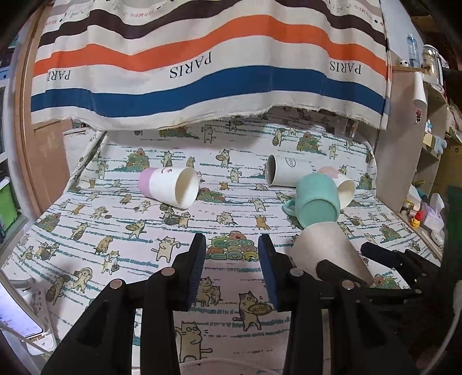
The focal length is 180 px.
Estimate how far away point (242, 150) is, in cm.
48.2
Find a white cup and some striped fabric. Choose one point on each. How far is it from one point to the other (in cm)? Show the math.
White cup: at (173, 186), depth ~ 28.6 cm
Striped fabric: at (114, 65), depth ~ 28.6 cm
Difference in the image plane ~ 36.6 cm
Depth difference = 28.6 - 28.6 = 0.0 cm
Total distance = sqrt(difference in the image plane**2 + depth difference**2) = sqrt(36.6**2 + 0.0**2) = 36.6 cm
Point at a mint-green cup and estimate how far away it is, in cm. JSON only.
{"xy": [316, 203], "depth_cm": 26.1}
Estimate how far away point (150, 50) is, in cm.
31.3
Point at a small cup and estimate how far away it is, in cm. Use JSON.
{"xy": [345, 185], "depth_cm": 36.7}
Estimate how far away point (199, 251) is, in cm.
10.2
